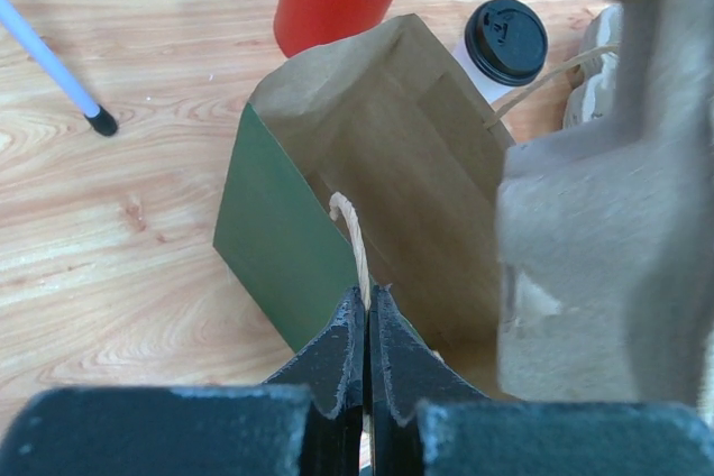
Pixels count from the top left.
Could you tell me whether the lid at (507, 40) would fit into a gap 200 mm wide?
Yes
